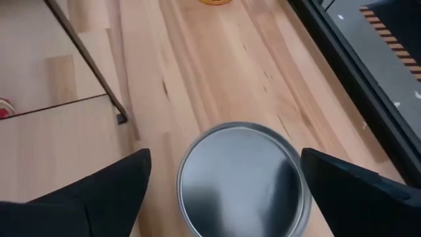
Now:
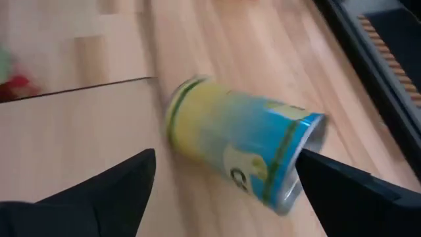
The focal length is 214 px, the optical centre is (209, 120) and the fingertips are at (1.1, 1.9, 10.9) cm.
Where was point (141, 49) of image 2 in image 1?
[111, 65]
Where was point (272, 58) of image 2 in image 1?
[244, 63]
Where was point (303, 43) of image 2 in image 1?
[277, 43]
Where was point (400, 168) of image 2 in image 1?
[382, 168]
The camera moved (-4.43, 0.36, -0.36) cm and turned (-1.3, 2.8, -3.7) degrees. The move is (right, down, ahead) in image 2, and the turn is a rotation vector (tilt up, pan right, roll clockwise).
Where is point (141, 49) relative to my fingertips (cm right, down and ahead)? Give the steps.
Same point in image 1: (111, 65)
Lens distortion: small
Without the rotation = (111, 65) rotated by (1.3, -2.8, 3.7) degrees = (101, 52)
Disparity in x = 101 - 141 = -40 px
Pixels from centre = 101 - 209 = -108 px
Depth = (focal length * move right - pixels from centre * move ahead) / disparity = (214 * (-4.43) - (-108) * (-0.36)) / (-40) = (-948.02 - 38.88) / (-40) = -986.9 / (-40) = 24.7 cm
Right of the camera ≈ -8.0 cm
Down from the camera ≈ -8.2 cm
Offset = (right, down, depth) - fingertips = (-8.0, -8.2, 24.7) - (1.1, 1.9, 10.9) = (-9.1, -10.1, 13.8) cm
Would the fingertips close on that exact spot? no
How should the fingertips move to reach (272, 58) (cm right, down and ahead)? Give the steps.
Same point in image 1: (244, 63)
Lens distortion: small
Without the rotation = (244, 63) rotated by (1.3, -2.8, 3.7) degrees = (237, 60)
Disparity in x = 237 - 272 = -35 px
Pixels from centre = 237 - 209 = 28 px
Depth = (focal length * move right - pixels from centre * move ahead) / disparity = (214 * (-4.43) - 28 * (-0.36)) / (-35) = (-948.02 - (-10.08)) / (-35) = -937.94 / (-35) = 26.8 cm
Right of the camera = (x - centre x) * depth / focal length = (272 - 209) * 26.8 / 214 = 7.9 cm
Down from the camera = (y - centre y) * depth / focal length = (58 - 120) * 26.8 / 214 = -7.8 cm
Offset = (right, down, depth) - fingertips = (7.9, -7.8, 26.8) - (1.1, 1.9, 10.9) = (6.8, -9.7, 15.9) cm
Would the fingertips close on that exact spot? no
